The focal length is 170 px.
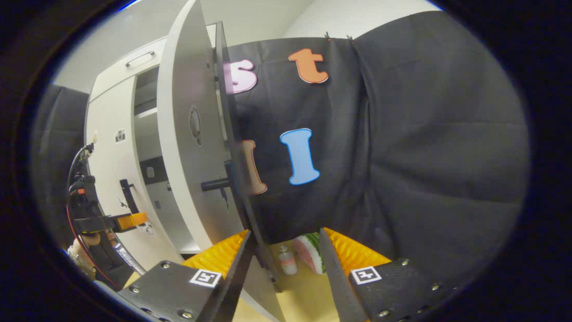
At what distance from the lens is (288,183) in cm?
70.2

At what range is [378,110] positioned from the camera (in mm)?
660

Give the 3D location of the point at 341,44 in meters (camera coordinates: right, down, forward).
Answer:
(0.331, -0.775, 0.693)

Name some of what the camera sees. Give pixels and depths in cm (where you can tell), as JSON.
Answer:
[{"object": "black cloth wall", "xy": [418, 153], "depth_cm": 49.4}, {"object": "wooden floor", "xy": [309, 304]}]

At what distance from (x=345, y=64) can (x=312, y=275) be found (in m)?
1.096

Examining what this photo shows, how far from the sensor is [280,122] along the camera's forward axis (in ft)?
2.278

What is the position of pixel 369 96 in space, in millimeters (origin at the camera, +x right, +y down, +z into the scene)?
(423, -370, 696)

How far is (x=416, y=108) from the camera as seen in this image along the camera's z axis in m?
0.464

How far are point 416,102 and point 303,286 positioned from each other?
868 mm

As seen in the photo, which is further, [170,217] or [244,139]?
[244,139]

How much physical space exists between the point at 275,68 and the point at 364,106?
48.2cm

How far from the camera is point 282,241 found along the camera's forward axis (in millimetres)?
705

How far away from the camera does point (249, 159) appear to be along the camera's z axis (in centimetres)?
64.1

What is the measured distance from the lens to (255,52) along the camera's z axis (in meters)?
0.668

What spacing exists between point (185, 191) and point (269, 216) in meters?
0.647

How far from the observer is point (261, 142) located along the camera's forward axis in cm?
68.2

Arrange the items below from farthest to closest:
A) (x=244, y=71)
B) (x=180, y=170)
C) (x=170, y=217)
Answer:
(x=244, y=71), (x=170, y=217), (x=180, y=170)

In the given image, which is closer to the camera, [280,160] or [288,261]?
[288,261]
